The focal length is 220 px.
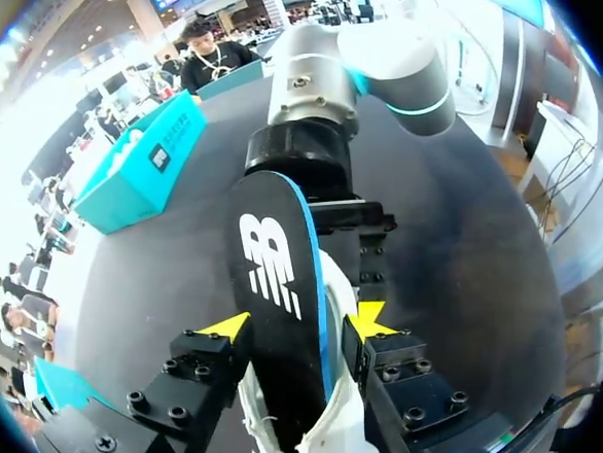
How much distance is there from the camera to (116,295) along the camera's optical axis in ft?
0.987

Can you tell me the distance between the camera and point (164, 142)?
1.307 feet

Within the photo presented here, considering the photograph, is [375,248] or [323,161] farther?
[375,248]

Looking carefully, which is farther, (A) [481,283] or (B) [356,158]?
(B) [356,158]

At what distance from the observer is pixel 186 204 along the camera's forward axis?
1.226 ft

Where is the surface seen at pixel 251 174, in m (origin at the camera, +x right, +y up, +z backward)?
(-0.029, 0.031, -0.123)

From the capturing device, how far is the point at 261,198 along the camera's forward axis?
0.364 ft

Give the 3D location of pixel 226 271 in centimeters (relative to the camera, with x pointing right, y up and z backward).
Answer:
(-9.7, -5.8, -26.9)

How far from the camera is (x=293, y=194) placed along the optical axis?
0.101m

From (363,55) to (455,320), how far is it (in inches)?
11.42

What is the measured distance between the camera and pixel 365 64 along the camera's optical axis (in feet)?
0.585

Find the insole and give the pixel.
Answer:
[275,290]

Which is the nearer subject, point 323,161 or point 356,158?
point 323,161

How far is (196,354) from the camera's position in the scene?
0.220 feet

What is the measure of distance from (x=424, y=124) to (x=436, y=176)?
7.9cm

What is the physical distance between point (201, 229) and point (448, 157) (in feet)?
1.360

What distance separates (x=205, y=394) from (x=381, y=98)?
0.305m

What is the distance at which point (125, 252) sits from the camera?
360 millimetres
